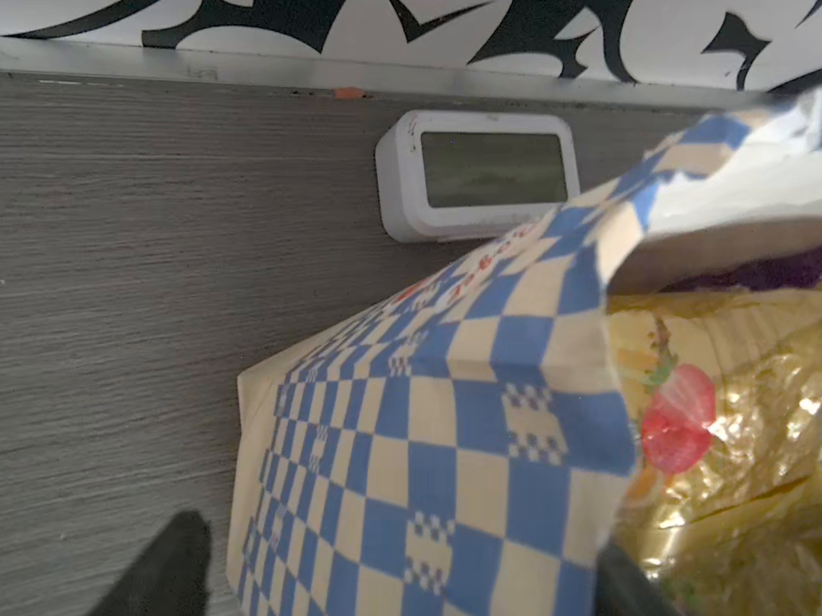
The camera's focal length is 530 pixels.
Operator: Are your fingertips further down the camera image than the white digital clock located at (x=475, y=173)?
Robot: yes
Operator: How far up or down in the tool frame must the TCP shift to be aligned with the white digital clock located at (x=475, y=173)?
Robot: down by 33 millimetres
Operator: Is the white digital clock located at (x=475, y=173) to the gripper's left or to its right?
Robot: right
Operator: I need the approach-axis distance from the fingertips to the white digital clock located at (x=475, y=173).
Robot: 270 millimetres
